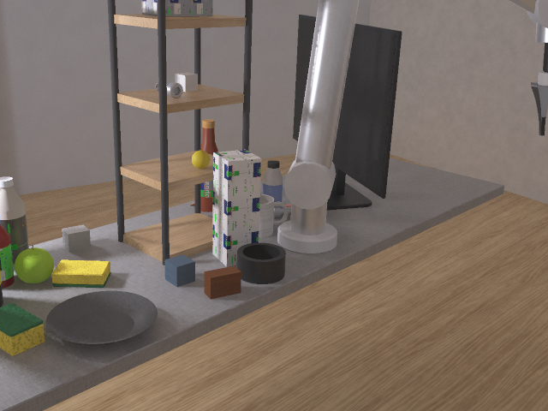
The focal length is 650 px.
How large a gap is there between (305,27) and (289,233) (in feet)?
2.403

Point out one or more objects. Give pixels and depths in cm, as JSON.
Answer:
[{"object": "sponge", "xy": [81, 274], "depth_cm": 122.0}, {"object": "ball", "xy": [200, 159], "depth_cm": 137.3}, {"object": "block", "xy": [76, 238], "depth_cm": 138.1}, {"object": "cube", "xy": [187, 80], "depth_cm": 138.1}]

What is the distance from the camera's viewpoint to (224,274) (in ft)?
3.959

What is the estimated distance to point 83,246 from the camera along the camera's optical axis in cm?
139.6

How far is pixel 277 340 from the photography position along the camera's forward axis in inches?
92.39

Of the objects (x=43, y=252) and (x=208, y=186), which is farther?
(x=208, y=186)

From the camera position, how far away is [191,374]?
6.962 ft

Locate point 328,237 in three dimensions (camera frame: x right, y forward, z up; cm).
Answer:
(11.9, 142.6, -7.1)

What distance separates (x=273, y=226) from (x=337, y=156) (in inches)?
11.63

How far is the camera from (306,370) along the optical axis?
2174 millimetres

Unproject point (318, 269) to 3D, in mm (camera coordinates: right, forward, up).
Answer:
(94, 1353, -133)

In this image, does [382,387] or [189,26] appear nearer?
[189,26]

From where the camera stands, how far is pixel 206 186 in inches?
64.12

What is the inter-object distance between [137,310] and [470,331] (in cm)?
167.9

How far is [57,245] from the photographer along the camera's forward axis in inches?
55.68

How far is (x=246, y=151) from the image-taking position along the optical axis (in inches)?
52.79

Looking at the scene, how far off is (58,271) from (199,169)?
14.26 inches

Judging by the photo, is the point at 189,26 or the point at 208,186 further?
the point at 208,186
